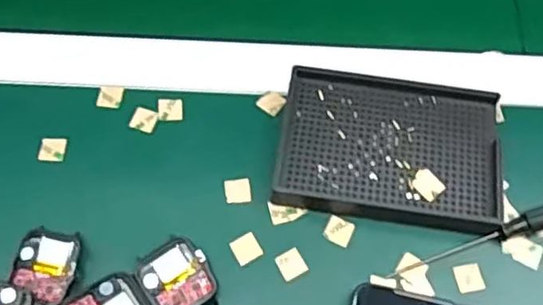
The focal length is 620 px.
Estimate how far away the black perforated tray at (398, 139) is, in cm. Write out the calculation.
Opposite edges: (279, 136), (501, 168)
Actual size ≈ 14.3 cm
Size in the image = √((501 - 279)² + (168 - 136)²) = 224 px
Distance from the camera = focal length · actual size / size in the image = 620 · 14.3 / 224 = 39.6 cm
